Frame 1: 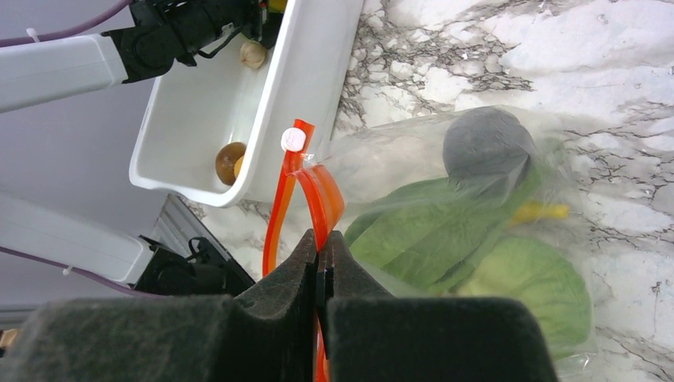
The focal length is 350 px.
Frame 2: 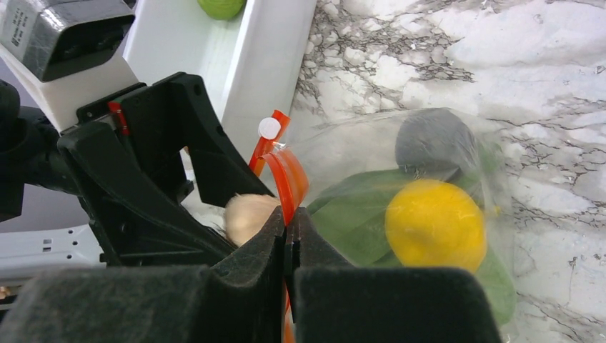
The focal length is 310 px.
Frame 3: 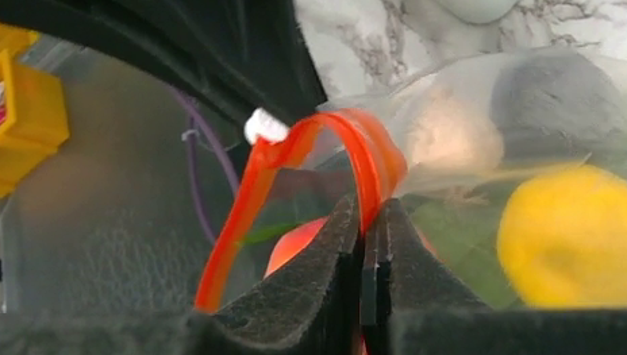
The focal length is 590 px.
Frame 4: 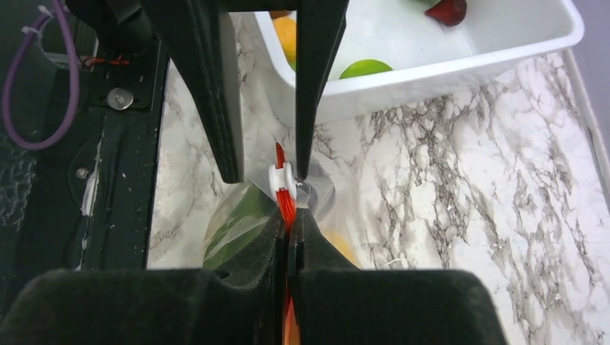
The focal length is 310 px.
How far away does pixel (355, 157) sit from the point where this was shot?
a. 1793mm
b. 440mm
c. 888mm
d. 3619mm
b.
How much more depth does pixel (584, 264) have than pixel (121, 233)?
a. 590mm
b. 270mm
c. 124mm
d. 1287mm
c.
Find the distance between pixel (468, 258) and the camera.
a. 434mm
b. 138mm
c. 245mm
a.
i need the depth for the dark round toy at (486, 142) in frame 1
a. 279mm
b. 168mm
a.
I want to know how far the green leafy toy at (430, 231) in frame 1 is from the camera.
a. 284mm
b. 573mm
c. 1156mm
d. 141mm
a.
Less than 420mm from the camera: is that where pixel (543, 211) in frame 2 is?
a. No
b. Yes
b.
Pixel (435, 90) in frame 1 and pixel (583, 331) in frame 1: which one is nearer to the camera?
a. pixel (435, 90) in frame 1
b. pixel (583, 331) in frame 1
b.
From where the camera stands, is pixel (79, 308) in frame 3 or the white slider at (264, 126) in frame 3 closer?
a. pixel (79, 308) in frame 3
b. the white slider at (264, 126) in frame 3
b.
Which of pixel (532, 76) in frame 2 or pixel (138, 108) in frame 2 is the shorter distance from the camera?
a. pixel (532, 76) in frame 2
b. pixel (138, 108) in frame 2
b.
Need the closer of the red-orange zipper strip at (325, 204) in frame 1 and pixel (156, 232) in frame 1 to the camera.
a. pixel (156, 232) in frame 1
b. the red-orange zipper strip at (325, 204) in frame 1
b.
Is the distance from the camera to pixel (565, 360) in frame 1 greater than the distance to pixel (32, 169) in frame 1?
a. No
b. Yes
a.
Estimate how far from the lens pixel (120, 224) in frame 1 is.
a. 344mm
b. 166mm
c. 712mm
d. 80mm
c.
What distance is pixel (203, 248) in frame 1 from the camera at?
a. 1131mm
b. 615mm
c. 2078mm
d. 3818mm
b.
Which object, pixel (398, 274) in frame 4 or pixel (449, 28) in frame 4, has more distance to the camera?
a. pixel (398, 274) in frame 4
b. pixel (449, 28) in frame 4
b.
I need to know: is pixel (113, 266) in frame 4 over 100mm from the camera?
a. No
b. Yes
b.
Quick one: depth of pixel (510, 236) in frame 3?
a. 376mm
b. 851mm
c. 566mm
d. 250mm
d.
